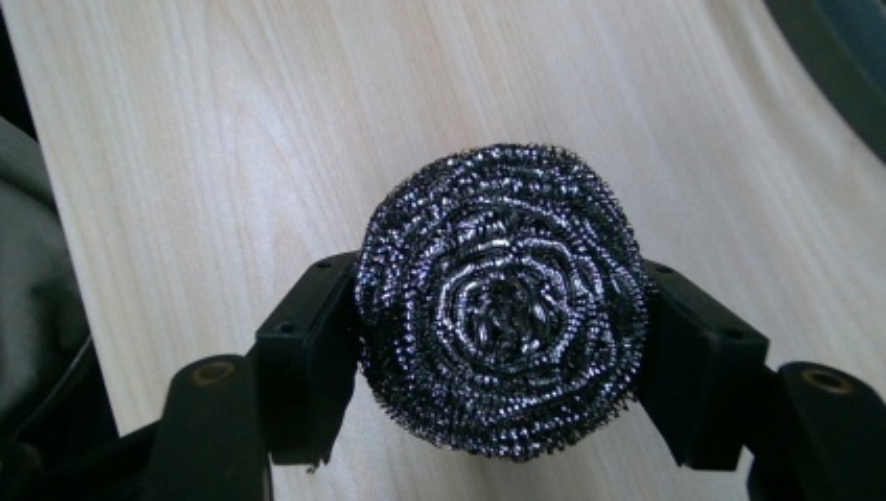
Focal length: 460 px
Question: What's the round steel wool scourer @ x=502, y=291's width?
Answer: 0.046 meters

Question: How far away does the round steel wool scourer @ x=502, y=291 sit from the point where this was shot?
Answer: 0.066 meters

